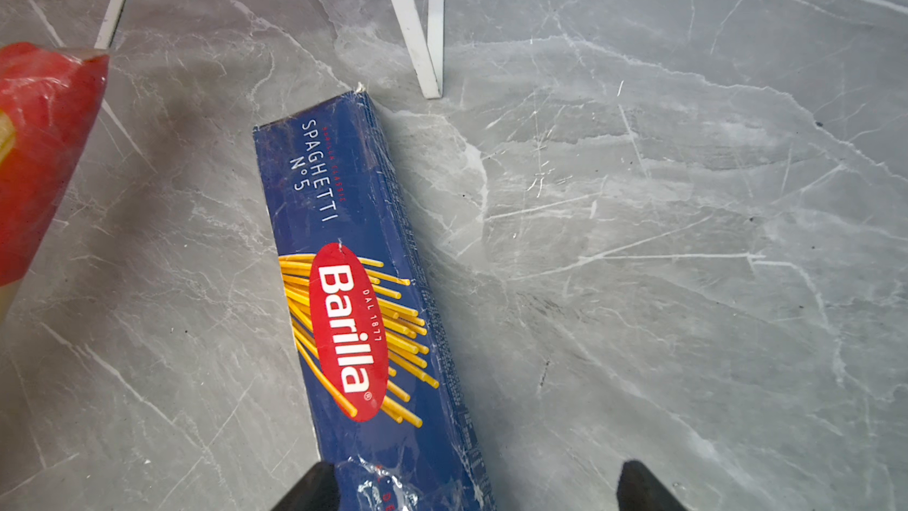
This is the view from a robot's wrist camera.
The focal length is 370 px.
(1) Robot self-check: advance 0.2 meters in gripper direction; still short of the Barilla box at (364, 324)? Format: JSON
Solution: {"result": false}
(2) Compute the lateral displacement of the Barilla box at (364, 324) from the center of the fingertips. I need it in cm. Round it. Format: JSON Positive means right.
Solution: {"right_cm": -5}
